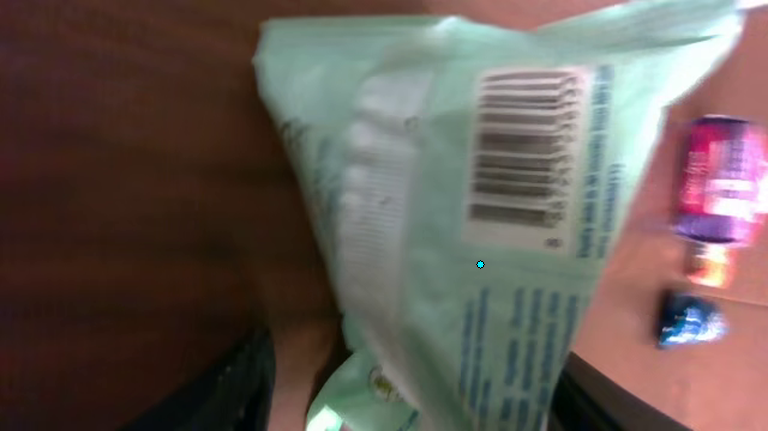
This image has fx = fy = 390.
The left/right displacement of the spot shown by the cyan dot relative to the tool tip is 1.7 centimetres to the right.
